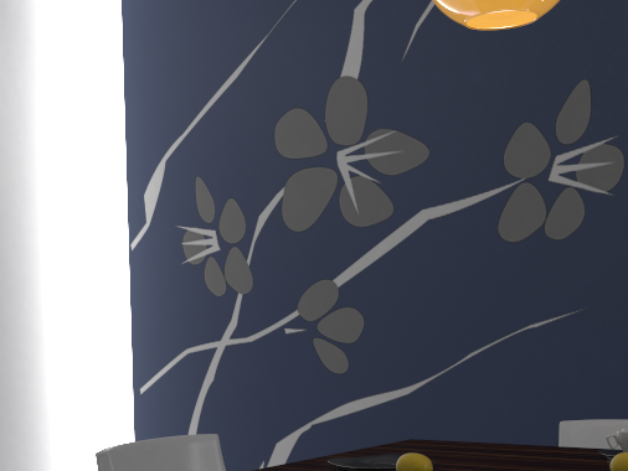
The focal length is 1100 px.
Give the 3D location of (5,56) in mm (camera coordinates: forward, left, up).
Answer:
(5301, 1510, 883)

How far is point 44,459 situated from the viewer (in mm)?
5295

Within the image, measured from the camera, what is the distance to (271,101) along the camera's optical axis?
5.00 m

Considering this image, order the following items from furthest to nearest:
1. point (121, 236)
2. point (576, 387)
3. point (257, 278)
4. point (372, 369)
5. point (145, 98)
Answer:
point (121, 236) > point (145, 98) > point (257, 278) > point (372, 369) > point (576, 387)

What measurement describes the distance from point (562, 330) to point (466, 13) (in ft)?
6.07

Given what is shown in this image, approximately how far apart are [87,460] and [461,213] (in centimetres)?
239

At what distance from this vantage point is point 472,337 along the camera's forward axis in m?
4.39

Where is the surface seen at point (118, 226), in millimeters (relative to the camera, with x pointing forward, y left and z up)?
(5855, 1050, 51)

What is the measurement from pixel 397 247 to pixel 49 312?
188cm

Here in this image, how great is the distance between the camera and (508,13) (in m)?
2.84

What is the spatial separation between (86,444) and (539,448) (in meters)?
3.03

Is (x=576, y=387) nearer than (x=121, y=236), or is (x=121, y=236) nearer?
(x=576, y=387)

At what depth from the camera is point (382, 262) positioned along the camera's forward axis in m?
4.64

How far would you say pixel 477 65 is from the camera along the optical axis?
4429 mm

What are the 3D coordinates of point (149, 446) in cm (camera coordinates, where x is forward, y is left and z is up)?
(334, 50, -65)

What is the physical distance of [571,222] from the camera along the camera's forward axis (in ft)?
13.7

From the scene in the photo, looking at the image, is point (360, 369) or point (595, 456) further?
point (360, 369)

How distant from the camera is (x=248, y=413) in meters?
5.00

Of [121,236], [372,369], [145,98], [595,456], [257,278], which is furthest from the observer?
[121,236]

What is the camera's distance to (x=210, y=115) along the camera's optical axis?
5204 millimetres

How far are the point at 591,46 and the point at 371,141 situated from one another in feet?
3.17

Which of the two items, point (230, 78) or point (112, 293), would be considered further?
point (112, 293)

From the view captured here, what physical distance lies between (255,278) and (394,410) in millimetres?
909
